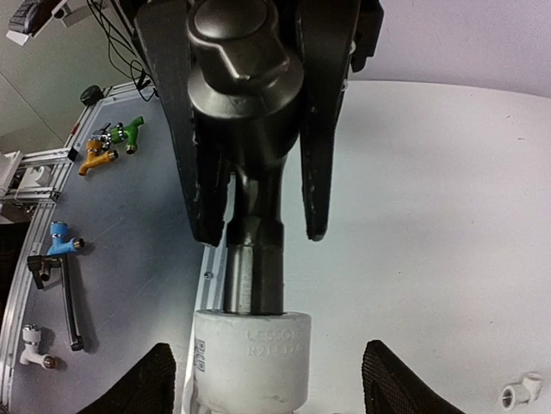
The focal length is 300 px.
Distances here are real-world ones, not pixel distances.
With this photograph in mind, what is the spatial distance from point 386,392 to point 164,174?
542mm

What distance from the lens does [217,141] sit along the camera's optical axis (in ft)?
0.261

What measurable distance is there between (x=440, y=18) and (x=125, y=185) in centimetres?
71.4

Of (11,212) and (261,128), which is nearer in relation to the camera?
(261,128)

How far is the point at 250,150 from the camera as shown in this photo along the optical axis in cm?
7.9

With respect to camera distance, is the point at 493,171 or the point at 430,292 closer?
the point at 430,292

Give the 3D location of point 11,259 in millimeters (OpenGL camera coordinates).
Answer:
(-694, -139, -583)

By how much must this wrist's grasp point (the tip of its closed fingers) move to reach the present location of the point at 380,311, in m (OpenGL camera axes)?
(0.151, -0.091, -0.277)

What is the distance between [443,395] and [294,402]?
0.374 metres

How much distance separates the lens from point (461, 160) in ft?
1.491

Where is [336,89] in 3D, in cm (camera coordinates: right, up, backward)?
(1.8, 3.1, -7.3)

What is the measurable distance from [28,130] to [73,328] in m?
1.634

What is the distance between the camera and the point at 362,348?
353 mm

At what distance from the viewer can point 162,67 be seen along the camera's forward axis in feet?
0.249

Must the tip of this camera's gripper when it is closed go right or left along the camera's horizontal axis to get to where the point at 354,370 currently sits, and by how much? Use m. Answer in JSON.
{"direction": "right", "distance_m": 0.110}

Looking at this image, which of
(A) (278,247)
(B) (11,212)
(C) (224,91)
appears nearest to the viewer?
(C) (224,91)

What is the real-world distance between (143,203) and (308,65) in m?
0.512

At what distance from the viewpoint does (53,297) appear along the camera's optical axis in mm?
464

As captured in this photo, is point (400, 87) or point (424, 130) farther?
point (400, 87)

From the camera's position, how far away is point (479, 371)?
0.297 m

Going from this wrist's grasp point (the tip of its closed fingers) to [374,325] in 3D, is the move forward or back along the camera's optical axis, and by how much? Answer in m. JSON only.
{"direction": "forward", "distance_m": 0.270}

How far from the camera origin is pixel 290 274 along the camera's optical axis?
42.3cm

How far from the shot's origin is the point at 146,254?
47.0 cm

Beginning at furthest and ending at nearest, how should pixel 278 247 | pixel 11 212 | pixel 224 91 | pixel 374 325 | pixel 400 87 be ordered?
pixel 11 212 → pixel 400 87 → pixel 374 325 → pixel 278 247 → pixel 224 91

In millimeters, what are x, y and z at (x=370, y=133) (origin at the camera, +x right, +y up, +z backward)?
(187, 137, -516)

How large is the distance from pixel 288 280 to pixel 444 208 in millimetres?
274

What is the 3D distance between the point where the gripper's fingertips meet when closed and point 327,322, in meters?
0.314
